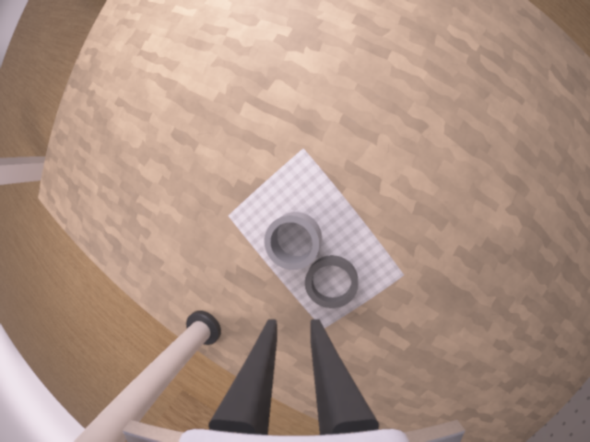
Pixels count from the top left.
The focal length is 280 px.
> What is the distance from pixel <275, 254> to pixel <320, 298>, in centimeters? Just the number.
12.5
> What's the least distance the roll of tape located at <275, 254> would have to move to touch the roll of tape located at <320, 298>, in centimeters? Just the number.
0.9
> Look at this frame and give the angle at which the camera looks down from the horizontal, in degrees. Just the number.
75
